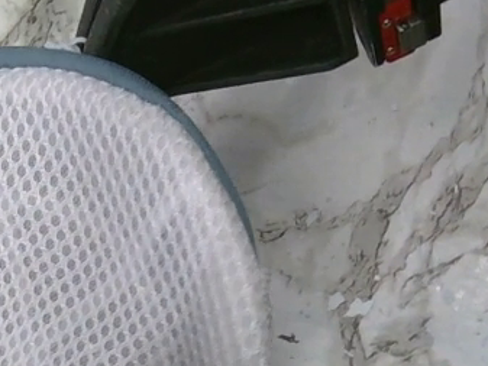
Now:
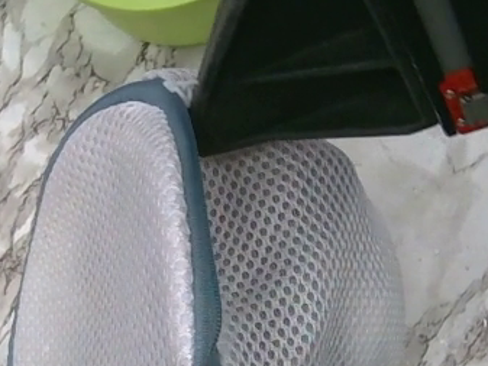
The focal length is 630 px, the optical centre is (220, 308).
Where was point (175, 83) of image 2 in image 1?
moved
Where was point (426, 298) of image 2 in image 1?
[384, 165]
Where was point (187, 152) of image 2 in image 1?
moved
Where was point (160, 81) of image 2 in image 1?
moved
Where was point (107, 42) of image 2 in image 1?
out of view
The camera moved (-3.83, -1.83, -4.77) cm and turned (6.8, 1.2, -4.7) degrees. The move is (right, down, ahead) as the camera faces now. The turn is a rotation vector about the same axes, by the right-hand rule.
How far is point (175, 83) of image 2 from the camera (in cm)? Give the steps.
In image 1: it moved, so can't triangulate
Estimated depth ~ 19.9 cm
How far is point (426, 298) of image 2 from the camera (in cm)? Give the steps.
In image 1: (384, 165)
Lens distortion: small
Without the rotation = (384, 165) rotated by (-6.8, -1.2, 4.7) degrees = (375, 255)
Disparity in x = 375 - 426 = -51 px
Pixels from centre = 375 - 220 = 155 px
Depth = (focal length * move right - pixels from centre * move ahead) / disparity = (630 * (-3.83) - 155 * (-4.77)) / (-51) = (-2412.9 - (-739.35)) / (-51) = -1673.55 / (-51) = 32.8 cm
